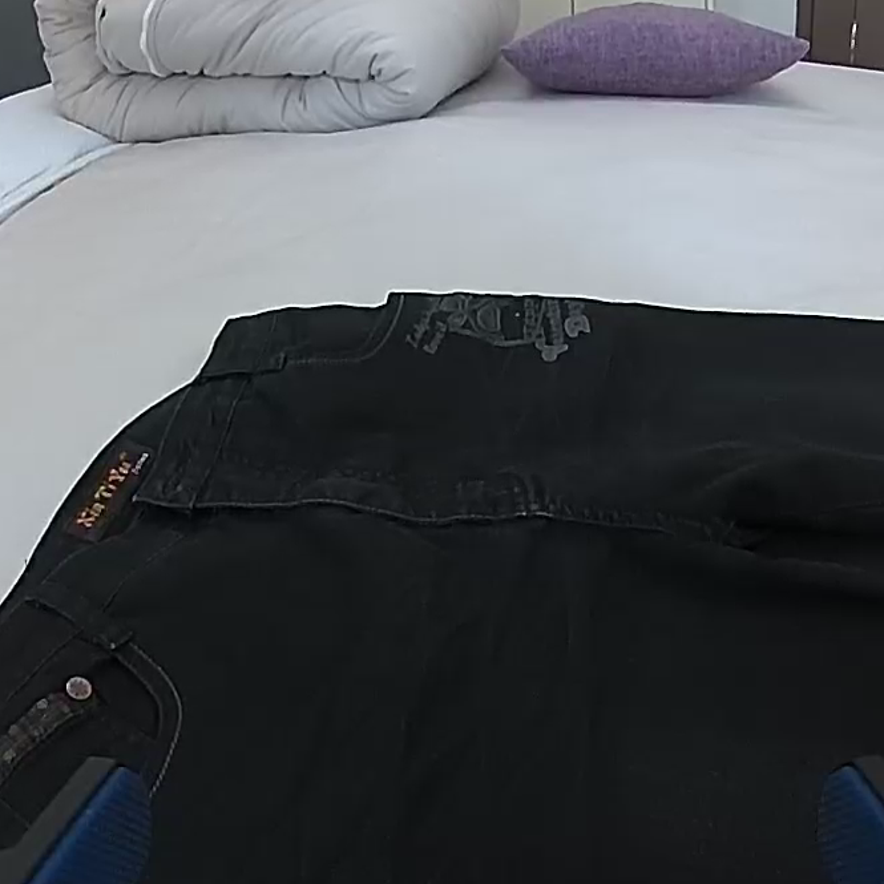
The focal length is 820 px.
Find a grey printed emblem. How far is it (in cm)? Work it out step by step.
Pixel: (497, 319)
Opposite edges: (419, 321), (587, 332)
Apparent span = √((587 − 419)² + (332 − 321)²) = 168 px
Actual span ≈ 8.2 cm
Distance = focal length × actual span ÷ apparent span = 820 × 8.2 ÷ 168 = 40.0 cm
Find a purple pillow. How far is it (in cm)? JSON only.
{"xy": [616, 49], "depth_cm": 95.8}
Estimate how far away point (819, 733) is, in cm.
22.3
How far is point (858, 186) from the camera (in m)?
0.696
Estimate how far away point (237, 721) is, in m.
0.238
